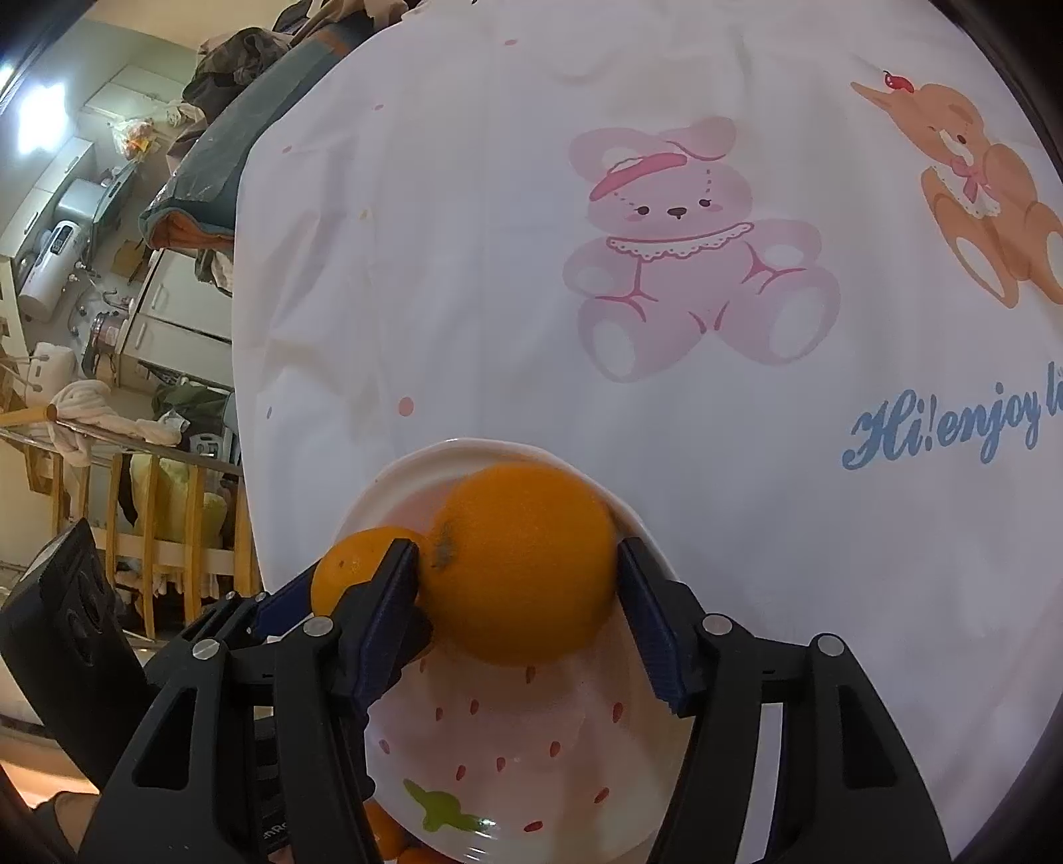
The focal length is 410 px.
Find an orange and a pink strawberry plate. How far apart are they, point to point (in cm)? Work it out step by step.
Orange: pixel (518, 559), depth ≈ 10.2 cm
Pink strawberry plate: pixel (555, 763), depth ≈ 13.2 cm
Offset in the image plane ≈ 10.6 cm
Depth offset = 13.2 − 10.2 = 3.0 cm
Straight-line distance = √(offset in the image plane² + depth offset²) = √(10.6² + 3.0²) = 11.0 cm
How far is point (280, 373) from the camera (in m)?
0.27
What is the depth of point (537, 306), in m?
0.17
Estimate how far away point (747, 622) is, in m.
0.10
